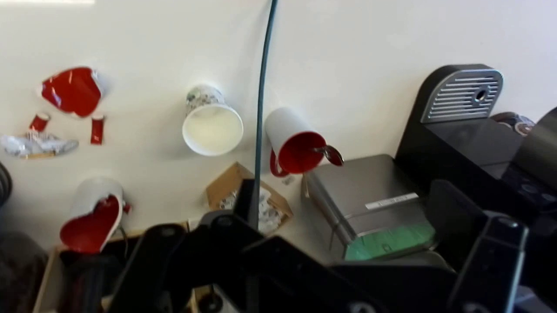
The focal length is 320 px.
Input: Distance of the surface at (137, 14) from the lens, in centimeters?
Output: Somewhere near 45.5 centimeters.
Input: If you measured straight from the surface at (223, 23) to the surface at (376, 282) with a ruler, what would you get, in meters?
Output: 0.490 meters or so.
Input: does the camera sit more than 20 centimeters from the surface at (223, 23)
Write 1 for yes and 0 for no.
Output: 1
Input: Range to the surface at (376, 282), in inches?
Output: Close to 3.5 inches.
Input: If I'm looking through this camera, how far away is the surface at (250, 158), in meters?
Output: I'd say 0.662 meters.
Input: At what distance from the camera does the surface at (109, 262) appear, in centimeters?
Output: The surface at (109, 262) sits about 59.1 centimeters away.
